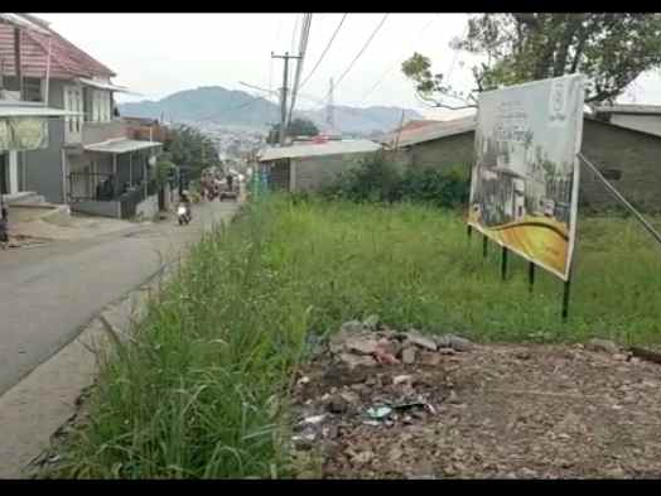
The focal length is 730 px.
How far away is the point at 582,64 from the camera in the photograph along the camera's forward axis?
1876 centimetres

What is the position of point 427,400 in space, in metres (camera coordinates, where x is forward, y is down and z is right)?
(4.05, 0.85, 0.54)

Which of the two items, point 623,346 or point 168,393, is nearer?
point 168,393

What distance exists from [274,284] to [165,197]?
107 feet

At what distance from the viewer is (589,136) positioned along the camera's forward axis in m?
18.0

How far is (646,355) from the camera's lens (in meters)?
4.90

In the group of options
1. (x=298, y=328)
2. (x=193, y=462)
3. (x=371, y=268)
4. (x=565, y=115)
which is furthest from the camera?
(x=371, y=268)

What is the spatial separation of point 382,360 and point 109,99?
3195cm

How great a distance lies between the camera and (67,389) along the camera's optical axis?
188 inches

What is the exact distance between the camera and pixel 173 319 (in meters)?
4.38

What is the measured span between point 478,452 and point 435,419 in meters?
0.44

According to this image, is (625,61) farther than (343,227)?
Yes

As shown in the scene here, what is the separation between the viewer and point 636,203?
1807cm

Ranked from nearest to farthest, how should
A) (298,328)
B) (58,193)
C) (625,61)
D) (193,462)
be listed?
(193,462)
(298,328)
(625,61)
(58,193)

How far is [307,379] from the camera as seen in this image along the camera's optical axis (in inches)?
176

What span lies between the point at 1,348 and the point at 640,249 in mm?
8012

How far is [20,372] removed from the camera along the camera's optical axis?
5172 mm

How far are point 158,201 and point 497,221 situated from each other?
2968 cm

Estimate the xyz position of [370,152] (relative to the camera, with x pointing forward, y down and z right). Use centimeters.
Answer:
(1925, -254, 105)

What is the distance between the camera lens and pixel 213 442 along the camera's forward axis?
3.12m

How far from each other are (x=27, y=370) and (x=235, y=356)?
6.89 ft

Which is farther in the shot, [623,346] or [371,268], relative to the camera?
[371,268]

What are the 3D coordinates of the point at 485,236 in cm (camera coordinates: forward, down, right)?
(900, -14, 192)
